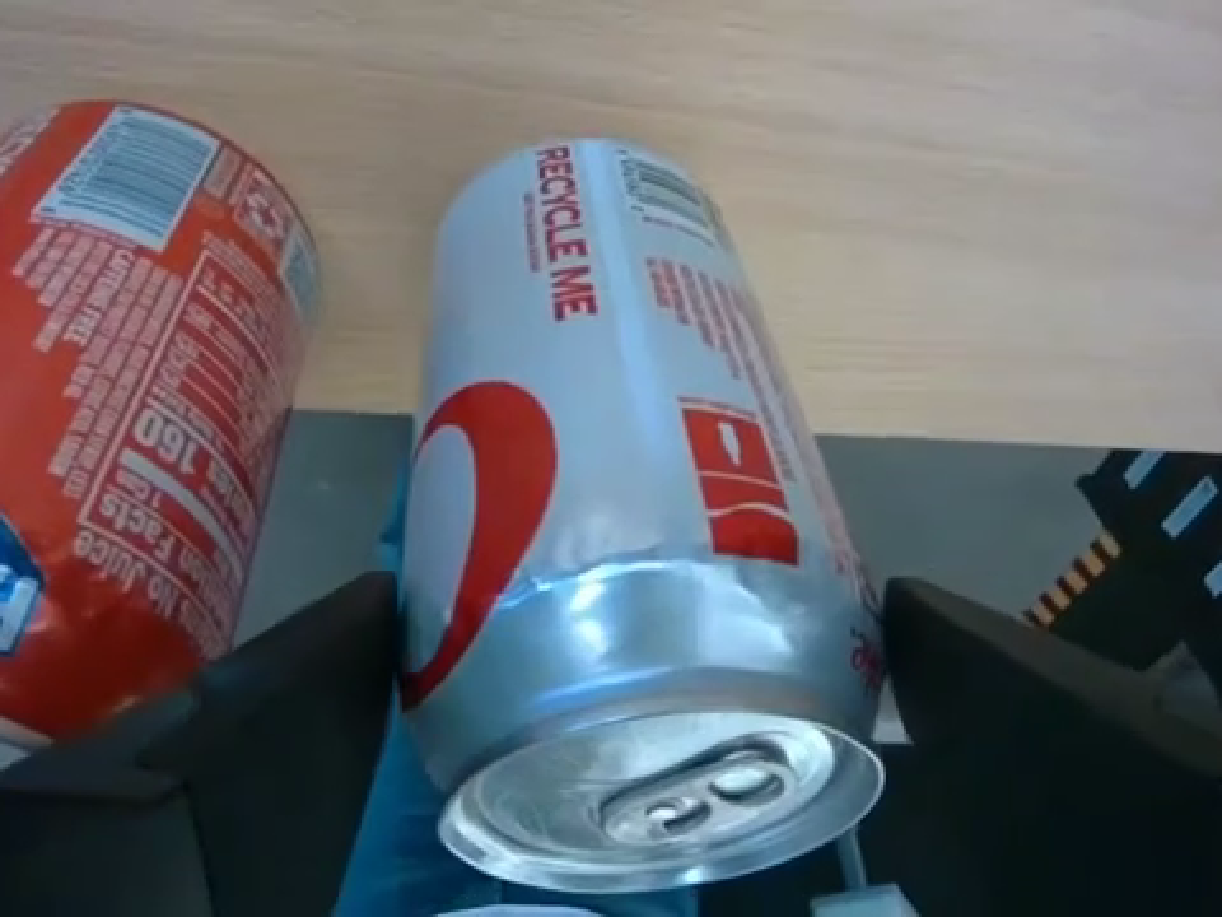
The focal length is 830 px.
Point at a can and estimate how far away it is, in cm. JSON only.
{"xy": [642, 683], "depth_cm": 8.6}
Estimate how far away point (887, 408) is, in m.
0.226
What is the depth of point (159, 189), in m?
0.133
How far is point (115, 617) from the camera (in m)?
0.091
